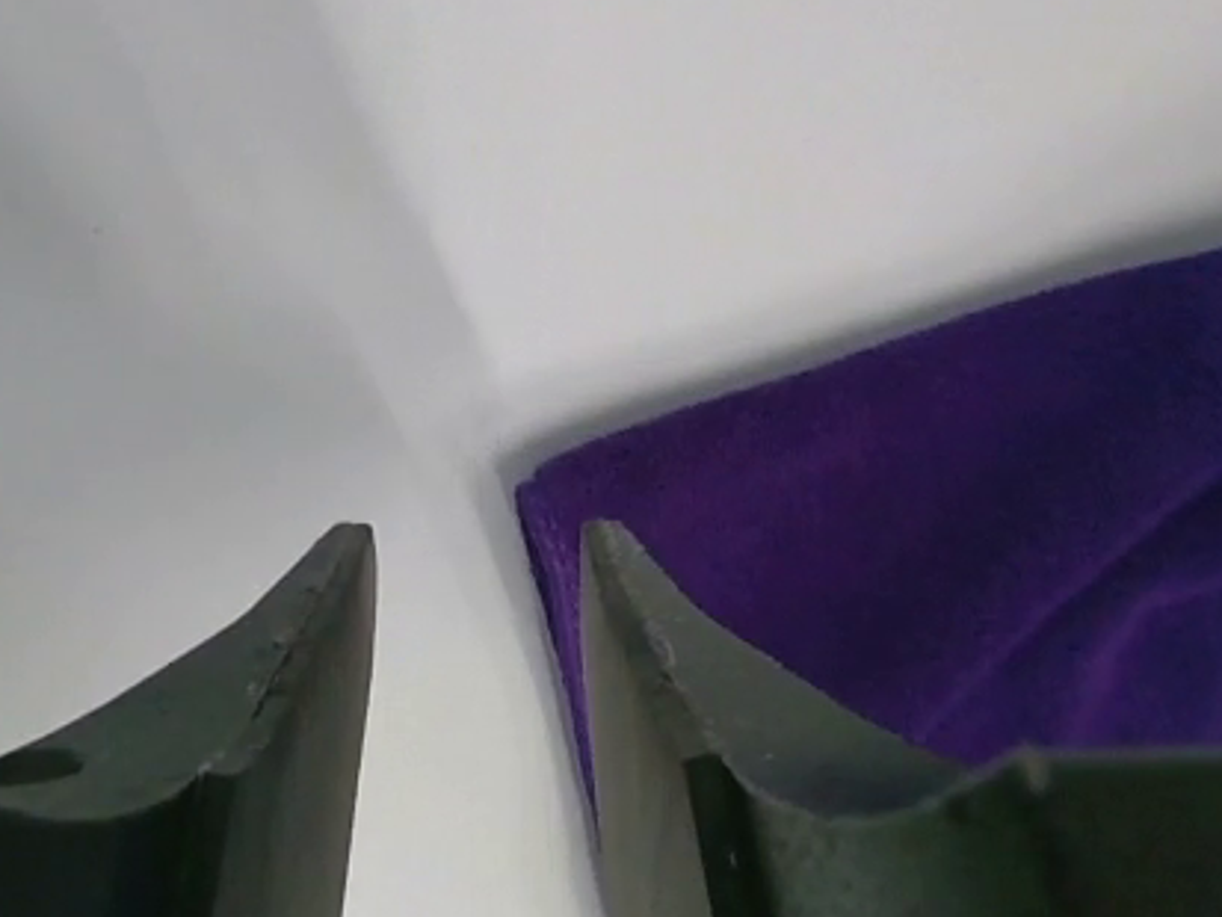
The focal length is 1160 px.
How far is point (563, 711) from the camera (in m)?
0.212
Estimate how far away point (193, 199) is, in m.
0.178
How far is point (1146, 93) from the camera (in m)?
0.206
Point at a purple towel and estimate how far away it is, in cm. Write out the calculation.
Location: (1111, 507)
Edge pixels: (968, 317), (986, 754)
Size in pixels = √((986 − 968)² + (754 − 317)²) = 437 px
Actual size ≈ 8.3 cm
Depth = focal length × actual size ÷ size in pixels = 1160 × 8.3 ÷ 437 = 22.0 cm
